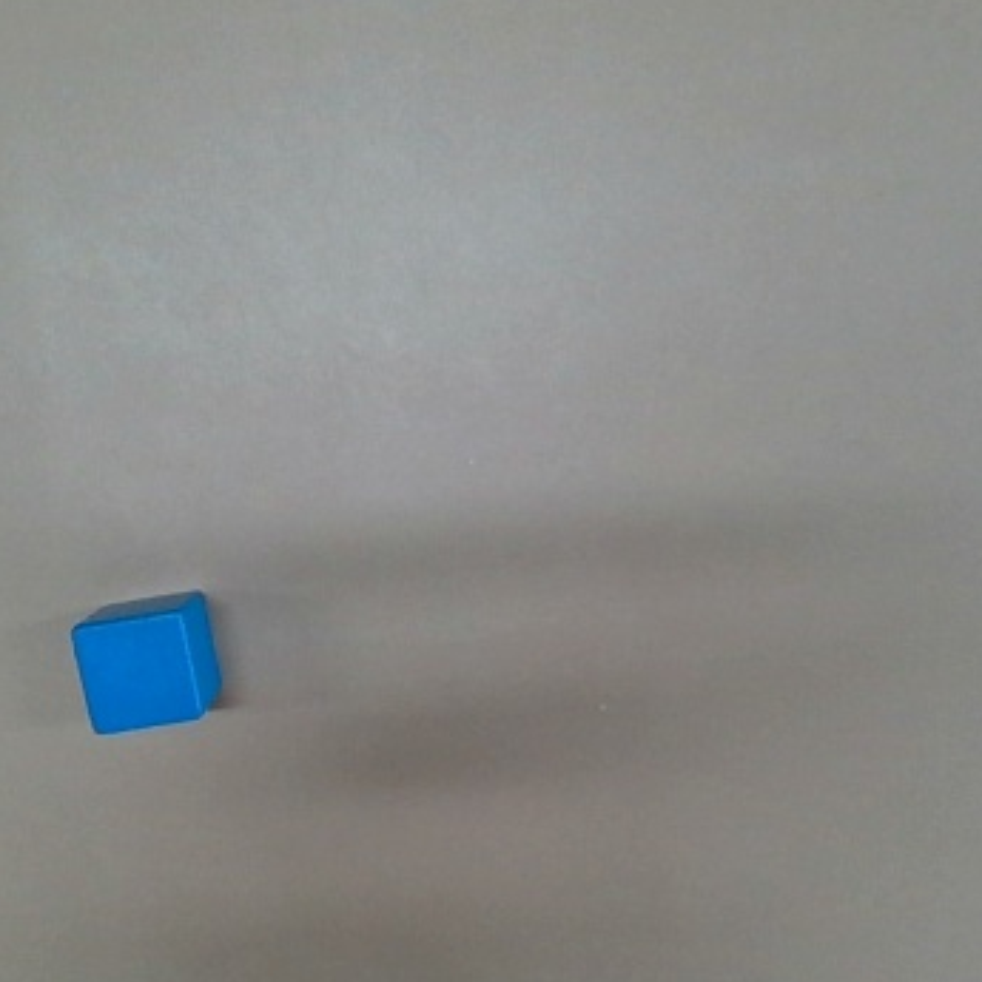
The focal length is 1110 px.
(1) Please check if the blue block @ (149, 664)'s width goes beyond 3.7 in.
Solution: No
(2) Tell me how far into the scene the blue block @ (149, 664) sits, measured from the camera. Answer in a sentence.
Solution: The blue block @ (149, 664) is at a depth of 18.7 in.
